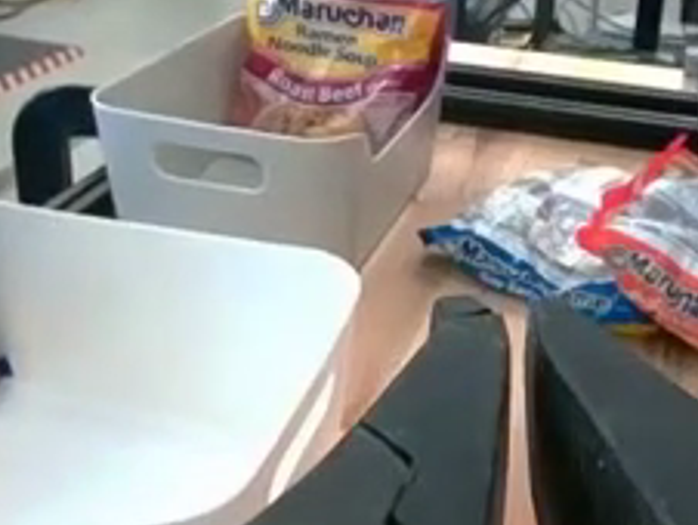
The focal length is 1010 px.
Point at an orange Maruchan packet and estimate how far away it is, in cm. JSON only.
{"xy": [347, 50], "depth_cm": 58.5}
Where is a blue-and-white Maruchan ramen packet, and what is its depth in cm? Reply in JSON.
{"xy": [504, 242], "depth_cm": 49.2}
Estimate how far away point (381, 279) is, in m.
0.50
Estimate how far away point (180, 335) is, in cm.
37.0
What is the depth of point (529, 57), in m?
0.81
